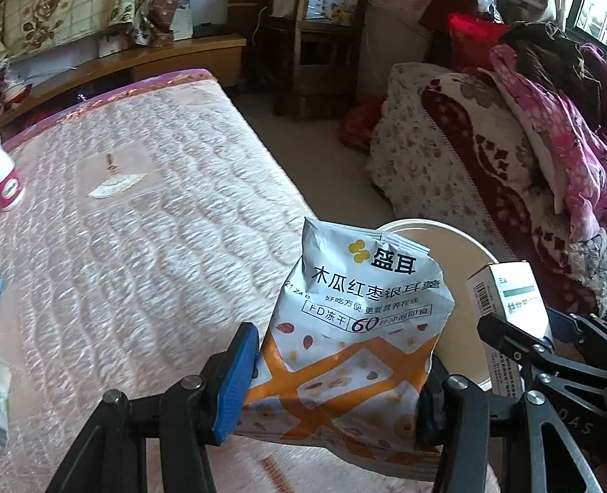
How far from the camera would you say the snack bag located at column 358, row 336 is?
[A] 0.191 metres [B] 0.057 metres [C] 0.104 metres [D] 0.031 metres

[C]

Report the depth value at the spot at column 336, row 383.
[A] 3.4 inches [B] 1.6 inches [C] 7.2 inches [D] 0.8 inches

[A]

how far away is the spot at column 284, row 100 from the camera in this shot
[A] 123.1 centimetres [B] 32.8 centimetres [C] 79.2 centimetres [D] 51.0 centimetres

[A]

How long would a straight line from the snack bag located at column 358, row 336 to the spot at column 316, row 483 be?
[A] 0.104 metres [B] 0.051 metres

[A]

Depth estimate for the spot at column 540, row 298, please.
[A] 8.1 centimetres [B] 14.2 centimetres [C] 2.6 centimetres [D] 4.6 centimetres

[B]

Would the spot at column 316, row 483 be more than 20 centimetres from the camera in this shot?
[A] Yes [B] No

[B]

